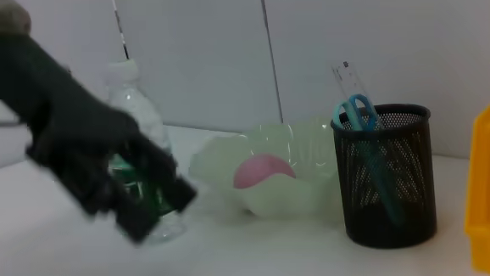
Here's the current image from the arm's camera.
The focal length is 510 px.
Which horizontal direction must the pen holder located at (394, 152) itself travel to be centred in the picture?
Left.

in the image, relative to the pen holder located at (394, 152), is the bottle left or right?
Left.

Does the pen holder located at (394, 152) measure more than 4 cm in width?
Yes.

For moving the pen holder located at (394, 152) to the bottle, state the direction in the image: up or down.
Up.

